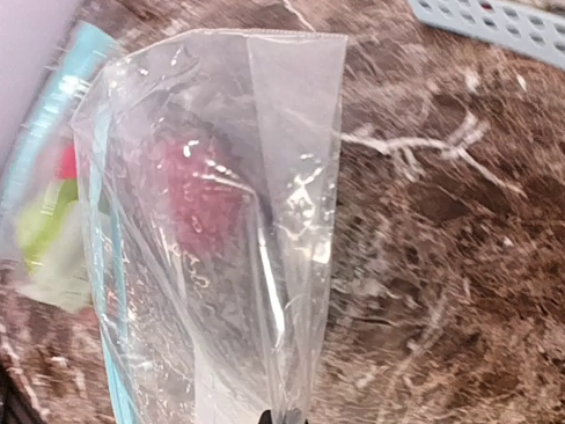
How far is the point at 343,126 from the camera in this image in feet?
0.82

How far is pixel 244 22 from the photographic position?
0.34m

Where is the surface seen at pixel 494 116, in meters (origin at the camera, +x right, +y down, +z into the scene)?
(0.120, -0.055, 0.199)

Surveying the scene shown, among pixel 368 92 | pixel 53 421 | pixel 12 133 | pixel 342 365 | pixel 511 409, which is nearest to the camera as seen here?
pixel 511 409

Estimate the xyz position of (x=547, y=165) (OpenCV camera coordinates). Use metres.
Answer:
(0.140, -0.026, 0.177)

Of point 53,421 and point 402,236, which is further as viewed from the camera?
point 53,421

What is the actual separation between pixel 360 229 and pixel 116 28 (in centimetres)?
47.2

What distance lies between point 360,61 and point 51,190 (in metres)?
0.21

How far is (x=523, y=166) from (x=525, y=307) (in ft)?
0.24

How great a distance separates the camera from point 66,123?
0.553 ft

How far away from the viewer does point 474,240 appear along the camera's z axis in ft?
0.62

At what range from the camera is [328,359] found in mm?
212

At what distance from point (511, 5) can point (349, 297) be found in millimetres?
181

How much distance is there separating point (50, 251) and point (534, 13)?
26.7 cm

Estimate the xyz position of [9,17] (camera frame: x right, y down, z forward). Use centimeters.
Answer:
(-52.1, -37.7, 57.5)

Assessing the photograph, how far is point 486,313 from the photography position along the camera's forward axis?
0.17 meters

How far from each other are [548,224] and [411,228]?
2.95 inches

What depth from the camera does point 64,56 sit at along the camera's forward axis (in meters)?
0.58

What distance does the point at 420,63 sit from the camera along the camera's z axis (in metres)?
0.23

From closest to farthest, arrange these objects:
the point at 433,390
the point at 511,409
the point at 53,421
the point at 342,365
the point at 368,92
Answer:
the point at 511,409 → the point at 433,390 → the point at 342,365 → the point at 368,92 → the point at 53,421

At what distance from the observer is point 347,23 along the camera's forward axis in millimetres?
272

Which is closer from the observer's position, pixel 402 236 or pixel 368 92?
pixel 402 236

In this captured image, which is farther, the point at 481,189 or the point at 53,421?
the point at 53,421
